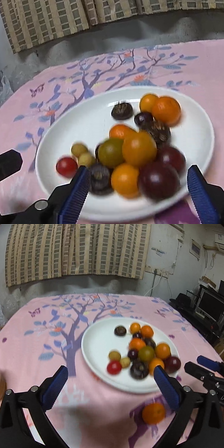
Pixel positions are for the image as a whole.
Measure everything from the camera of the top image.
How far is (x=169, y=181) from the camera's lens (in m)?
0.151

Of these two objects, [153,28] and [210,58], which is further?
[153,28]

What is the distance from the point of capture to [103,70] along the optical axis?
21.81 inches

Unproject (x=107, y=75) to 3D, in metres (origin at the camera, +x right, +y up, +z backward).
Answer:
(-0.013, 0.099, -0.501)

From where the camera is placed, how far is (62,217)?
7.1 cm

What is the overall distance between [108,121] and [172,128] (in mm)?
117

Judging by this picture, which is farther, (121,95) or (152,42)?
(152,42)

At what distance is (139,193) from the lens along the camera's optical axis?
18.7 centimetres

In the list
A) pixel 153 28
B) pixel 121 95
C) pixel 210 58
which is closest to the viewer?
pixel 121 95

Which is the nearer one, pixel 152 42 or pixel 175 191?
pixel 175 191

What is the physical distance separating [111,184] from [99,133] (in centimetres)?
12.2

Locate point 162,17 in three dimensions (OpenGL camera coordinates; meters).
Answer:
(0.267, 0.540, -0.927)

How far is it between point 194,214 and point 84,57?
1176 millimetres

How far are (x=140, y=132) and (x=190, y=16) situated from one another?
97.0 cm

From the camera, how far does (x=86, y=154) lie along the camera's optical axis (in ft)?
0.805

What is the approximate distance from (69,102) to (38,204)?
0.382 metres

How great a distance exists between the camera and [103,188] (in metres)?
0.202

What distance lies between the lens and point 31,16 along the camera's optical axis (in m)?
1.038

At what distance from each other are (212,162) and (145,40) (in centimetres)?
96.7

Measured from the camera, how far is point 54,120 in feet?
1.309

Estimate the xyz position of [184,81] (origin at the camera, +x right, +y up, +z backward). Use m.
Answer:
(0.156, 0.068, -0.380)

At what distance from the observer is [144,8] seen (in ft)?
2.766

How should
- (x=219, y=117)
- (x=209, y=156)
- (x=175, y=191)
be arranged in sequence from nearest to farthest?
(x=175, y=191) < (x=209, y=156) < (x=219, y=117)
